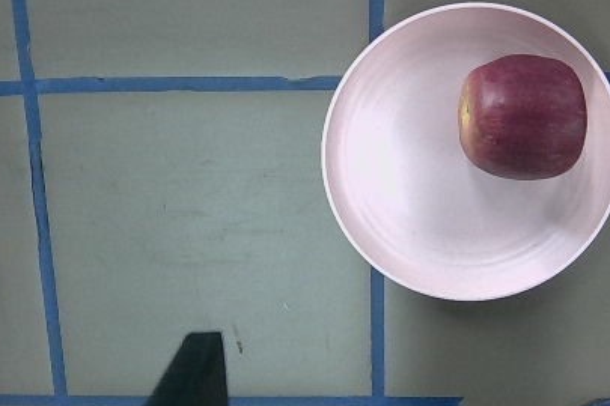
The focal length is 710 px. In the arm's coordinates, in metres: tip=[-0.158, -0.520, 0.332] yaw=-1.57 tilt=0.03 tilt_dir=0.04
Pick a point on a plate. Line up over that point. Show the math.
Plate: at (402, 211)
Spot straight below the gripper: (413, 152)
Error right in the image ≈ -0.008 m
Error up in the image ≈ -0.041 m
Image right, in the arm's axes = (cos(yaw), sin(yaw)) = (cos(-1.57), sin(-1.57)) = (0.001, -1.000)
Image up, in the arm's axes = (-sin(yaw), cos(yaw)) = (1.000, 0.001)
Move = error right × image right + error up × image up = -0.008 × (0.001, -1.000) + (-0.041) × (1.000, 0.001) = (-0.041, 0.008) m
Target = tip + move = (-0.158, -0.520) + (-0.041, 0.008) = (-0.199, -0.512) m
Distance to move = √((-0.041)² + 0.008²) = 0.042 m
Lined up before the move (within 0.02 m)? 0.042 ≥ 0.02, so no
